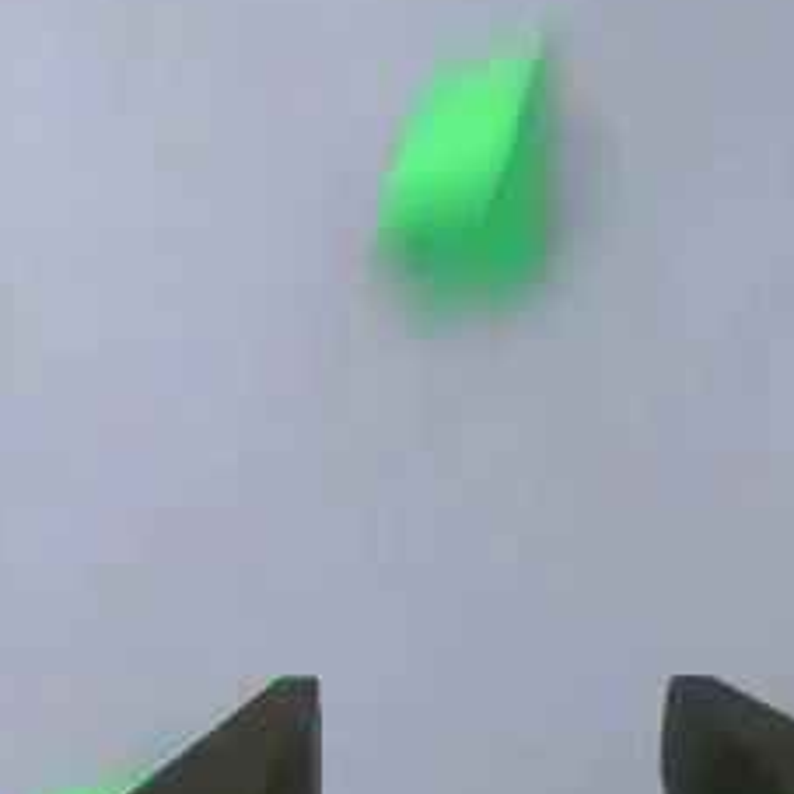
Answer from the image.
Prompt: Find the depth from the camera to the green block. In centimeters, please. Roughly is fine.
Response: 25 cm.

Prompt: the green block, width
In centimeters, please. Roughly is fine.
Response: 4 cm.

